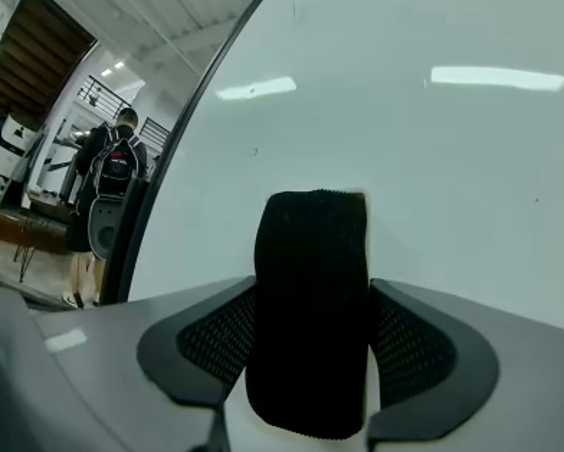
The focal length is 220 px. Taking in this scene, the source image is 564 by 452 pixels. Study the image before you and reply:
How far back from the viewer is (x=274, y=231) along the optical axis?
10.5 cm

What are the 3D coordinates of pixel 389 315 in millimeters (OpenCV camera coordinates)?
(39, 35, 75)

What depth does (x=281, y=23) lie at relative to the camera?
0.17 meters

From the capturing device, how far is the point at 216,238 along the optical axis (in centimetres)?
15.0

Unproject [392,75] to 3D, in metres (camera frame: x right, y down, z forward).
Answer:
(0.070, -0.097, 0.108)

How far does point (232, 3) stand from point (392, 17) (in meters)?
2.09

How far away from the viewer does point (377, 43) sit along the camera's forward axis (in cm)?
11.6

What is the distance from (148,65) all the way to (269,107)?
10.707 feet

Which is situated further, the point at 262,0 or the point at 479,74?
the point at 262,0

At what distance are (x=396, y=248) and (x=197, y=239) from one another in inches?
5.15

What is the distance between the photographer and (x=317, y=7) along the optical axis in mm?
154

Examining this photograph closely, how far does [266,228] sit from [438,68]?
14.6 cm

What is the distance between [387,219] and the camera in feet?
0.33

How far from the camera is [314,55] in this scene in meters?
0.14

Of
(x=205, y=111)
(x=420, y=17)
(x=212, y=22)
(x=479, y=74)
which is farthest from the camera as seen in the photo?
(x=212, y=22)

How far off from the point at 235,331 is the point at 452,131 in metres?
0.14

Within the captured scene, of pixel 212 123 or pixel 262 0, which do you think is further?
pixel 262 0

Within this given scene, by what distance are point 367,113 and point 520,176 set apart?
94mm

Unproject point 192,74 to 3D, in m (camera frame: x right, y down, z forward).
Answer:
(-1.200, -1.811, 2.253)

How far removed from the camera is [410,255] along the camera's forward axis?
3.65 inches

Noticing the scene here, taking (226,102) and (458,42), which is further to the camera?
(226,102)

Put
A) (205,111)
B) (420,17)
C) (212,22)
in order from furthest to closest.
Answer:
(212,22) > (205,111) > (420,17)

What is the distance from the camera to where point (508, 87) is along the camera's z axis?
0.07 metres
